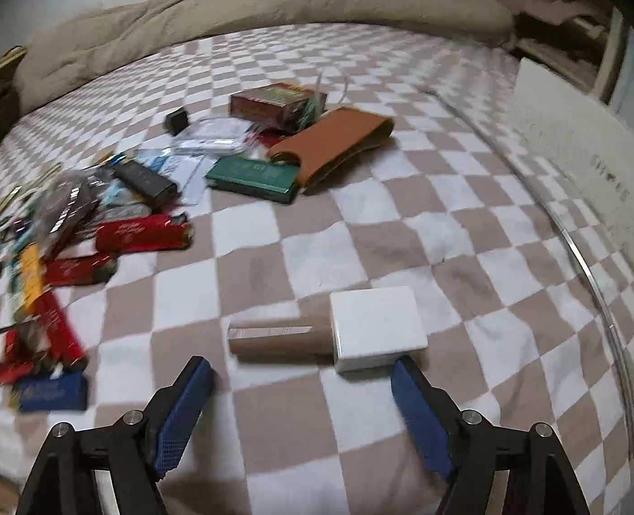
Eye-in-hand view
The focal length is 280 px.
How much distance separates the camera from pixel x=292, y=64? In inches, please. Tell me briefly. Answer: 14.9 in from the camera.
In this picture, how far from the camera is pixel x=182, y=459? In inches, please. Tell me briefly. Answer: Looks like 3.4 in.
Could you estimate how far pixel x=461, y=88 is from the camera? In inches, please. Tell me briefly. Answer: Close to 14.2 in.
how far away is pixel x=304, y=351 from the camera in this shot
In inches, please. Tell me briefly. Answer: About 4.5 in from the camera.
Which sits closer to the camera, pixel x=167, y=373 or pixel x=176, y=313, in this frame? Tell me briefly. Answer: Going with pixel x=167, y=373.
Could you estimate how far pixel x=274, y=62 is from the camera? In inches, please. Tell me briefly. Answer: About 15.3 in from the camera.
